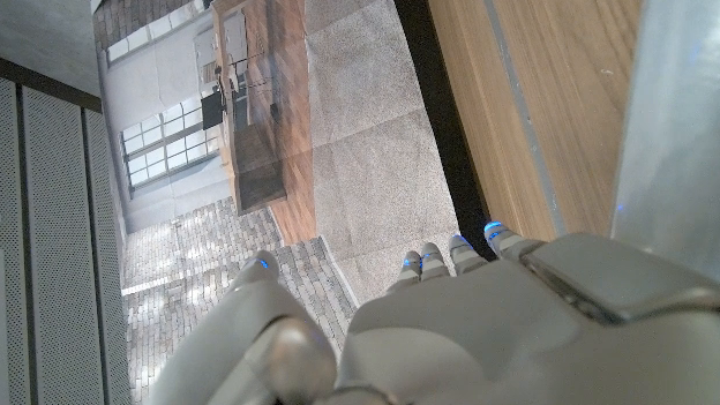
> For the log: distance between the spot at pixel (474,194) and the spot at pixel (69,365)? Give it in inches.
Straight line: 60.8 in.
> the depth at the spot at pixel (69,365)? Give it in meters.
0.981 m.
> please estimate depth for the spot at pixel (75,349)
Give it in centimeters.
Roughly 100.7 cm from the viewpoint.
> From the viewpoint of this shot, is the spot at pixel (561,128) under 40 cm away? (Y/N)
Y
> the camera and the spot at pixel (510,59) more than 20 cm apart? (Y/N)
Y
